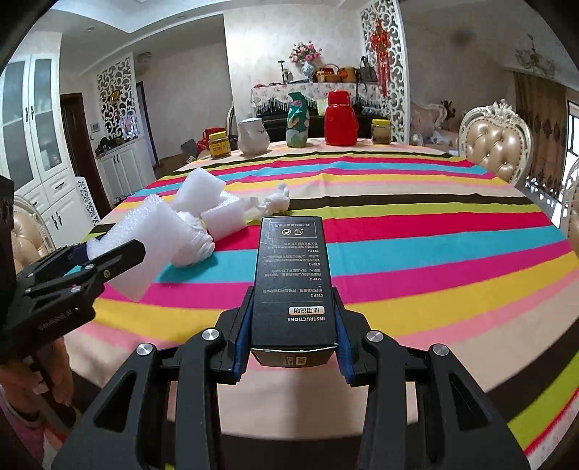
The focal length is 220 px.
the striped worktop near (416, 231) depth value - 31.0 cm
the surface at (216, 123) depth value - 330.3 cm
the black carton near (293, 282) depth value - 10.8 cm
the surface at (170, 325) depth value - 20.4 cm
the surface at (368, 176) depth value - 52.4 cm
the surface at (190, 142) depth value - 349.3 cm
